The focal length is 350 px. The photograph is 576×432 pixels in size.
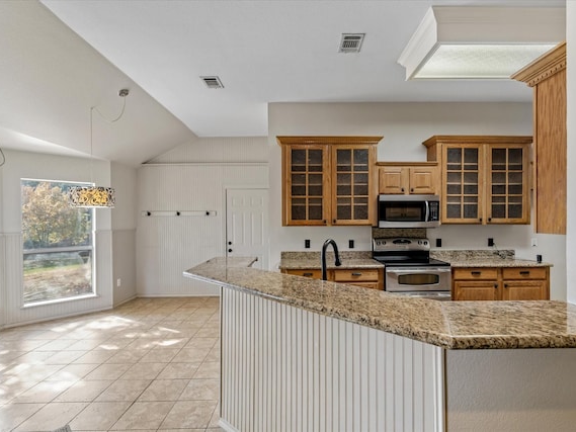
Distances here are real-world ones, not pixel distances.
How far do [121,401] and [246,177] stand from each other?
13.5ft

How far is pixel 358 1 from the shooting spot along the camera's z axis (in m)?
2.35

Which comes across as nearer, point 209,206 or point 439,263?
point 439,263

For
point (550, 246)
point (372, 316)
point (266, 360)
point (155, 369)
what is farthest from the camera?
point (550, 246)

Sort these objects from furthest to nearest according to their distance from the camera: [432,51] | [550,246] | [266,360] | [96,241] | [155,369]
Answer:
1. [96,241]
2. [550,246]
3. [155,369]
4. [432,51]
5. [266,360]

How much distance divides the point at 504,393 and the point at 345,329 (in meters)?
0.56

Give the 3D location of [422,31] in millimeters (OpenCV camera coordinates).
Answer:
(1030, -1407, 2640)

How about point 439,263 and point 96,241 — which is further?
point 96,241

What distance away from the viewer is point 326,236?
14.7 ft

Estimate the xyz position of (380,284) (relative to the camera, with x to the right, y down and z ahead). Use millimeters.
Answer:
(1021, 762, 3832)

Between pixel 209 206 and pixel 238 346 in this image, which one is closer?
pixel 238 346

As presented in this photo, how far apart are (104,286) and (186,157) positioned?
253 cm

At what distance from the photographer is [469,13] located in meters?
2.45

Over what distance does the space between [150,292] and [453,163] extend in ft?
17.6

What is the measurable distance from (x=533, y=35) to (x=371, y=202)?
2.15m

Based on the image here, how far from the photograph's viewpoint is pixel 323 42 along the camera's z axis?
2904 millimetres

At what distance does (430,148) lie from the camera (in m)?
4.36

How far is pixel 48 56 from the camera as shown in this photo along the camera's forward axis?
297cm

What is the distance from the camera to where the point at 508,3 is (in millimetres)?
2408

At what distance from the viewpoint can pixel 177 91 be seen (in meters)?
4.03

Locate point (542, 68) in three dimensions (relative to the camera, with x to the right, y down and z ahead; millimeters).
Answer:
(1023, -595, 1380)

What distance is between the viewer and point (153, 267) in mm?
6333

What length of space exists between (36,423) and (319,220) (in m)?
3.07
